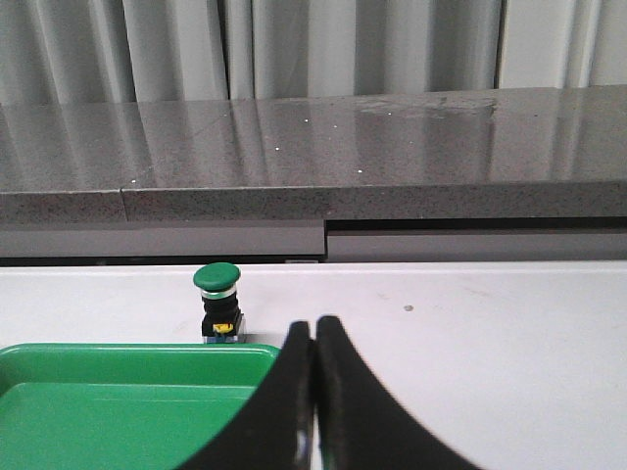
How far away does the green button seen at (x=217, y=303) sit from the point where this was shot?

approximately 39.4 centimeters

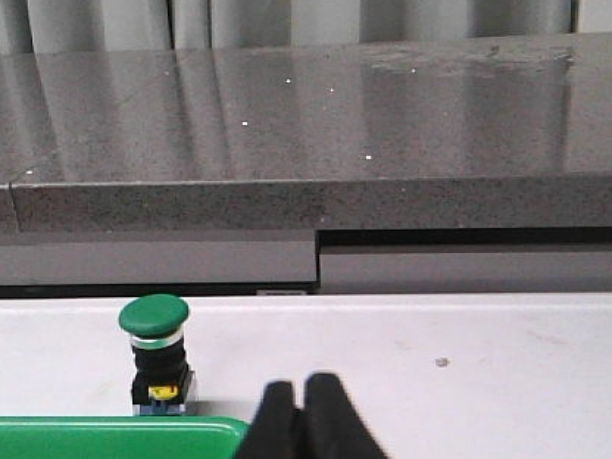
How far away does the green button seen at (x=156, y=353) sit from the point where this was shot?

approximately 39.2 centimeters

